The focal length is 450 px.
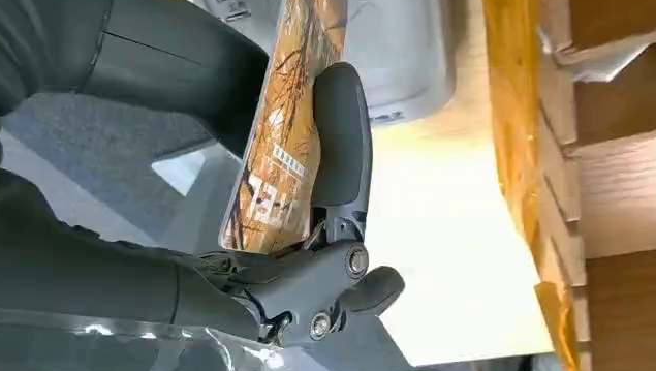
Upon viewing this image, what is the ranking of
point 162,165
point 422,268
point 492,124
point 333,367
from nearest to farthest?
point 492,124, point 422,268, point 162,165, point 333,367

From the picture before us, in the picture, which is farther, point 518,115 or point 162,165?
point 162,165

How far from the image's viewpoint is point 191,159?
4.434 feet

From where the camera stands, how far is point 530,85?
141 mm

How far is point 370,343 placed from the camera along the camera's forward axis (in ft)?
9.259

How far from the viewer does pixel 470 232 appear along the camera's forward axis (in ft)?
1.098

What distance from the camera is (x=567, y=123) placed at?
11.8 centimetres

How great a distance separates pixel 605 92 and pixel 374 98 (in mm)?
89

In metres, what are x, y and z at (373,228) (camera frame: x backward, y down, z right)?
(-0.326, 0.031, 0.032)

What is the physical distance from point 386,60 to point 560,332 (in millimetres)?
121

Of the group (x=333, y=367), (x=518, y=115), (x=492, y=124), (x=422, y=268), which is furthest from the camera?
(x=333, y=367)

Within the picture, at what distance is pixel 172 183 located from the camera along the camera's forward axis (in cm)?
144.6

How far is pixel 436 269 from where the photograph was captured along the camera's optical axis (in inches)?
14.91

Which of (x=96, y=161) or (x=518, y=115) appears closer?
(x=518, y=115)

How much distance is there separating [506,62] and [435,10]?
3.3cm

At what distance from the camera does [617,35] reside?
0.109 meters

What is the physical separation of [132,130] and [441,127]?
4.054ft

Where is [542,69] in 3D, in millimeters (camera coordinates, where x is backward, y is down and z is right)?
(-124, -32, 59)

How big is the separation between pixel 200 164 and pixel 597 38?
133.8cm

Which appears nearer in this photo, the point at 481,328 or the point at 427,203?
the point at 427,203

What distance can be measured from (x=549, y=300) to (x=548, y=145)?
78 millimetres

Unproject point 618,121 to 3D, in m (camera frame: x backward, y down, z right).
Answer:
(-0.121, -0.017, 0.077)

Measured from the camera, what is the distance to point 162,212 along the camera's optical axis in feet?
5.352
